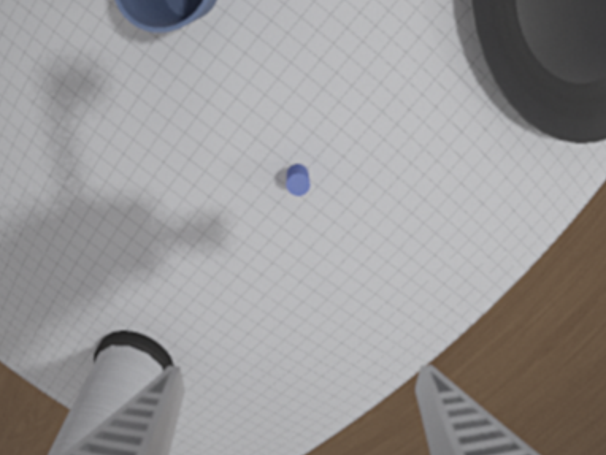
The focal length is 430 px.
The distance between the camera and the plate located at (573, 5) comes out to 305 mm.
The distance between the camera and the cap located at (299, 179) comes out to 333 mm.
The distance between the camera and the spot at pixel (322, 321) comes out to 407 mm.
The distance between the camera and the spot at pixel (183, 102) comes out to 343 mm.
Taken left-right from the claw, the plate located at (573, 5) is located 246 mm right.
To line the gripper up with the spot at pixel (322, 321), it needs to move 26 mm right.
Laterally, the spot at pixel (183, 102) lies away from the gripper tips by 94 mm left.
